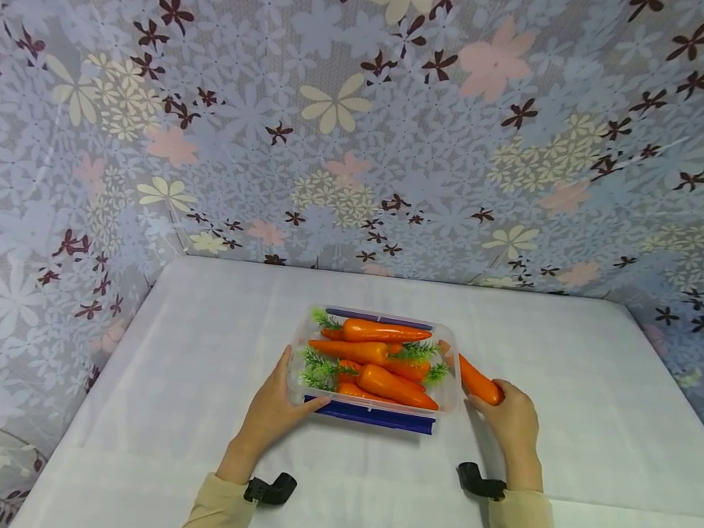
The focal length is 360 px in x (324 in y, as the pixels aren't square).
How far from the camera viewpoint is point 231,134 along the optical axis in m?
0.517

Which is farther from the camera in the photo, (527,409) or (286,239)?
(286,239)

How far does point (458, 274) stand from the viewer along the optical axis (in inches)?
31.09

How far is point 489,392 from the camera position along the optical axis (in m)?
0.603

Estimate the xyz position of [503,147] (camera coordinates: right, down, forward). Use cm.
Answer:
(21.0, -18.1, 51.8)

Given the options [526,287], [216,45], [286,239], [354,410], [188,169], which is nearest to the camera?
[216,45]

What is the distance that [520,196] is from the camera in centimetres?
60.3

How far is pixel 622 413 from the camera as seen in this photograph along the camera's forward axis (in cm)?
63.2

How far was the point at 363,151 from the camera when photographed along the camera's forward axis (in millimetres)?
525

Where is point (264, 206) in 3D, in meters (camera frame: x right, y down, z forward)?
(-0.159, -0.115, 0.639)

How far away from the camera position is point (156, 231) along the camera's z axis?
0.694m

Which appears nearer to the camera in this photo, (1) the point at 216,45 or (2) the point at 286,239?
(1) the point at 216,45

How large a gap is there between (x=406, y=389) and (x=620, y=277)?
544 millimetres

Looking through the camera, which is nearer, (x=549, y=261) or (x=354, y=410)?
(x=354, y=410)

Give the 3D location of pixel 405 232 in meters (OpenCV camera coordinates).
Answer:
(0.098, -0.066, 0.678)

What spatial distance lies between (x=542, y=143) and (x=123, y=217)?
0.653 m

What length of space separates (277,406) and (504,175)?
50.0 cm

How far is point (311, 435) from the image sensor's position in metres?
0.548

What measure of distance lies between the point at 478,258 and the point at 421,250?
0.110 metres

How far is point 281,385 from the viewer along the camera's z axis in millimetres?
514

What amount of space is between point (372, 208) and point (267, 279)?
0.974 ft

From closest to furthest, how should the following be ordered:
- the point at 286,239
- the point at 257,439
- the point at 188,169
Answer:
the point at 257,439 → the point at 188,169 → the point at 286,239

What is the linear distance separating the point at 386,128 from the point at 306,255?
37.1cm
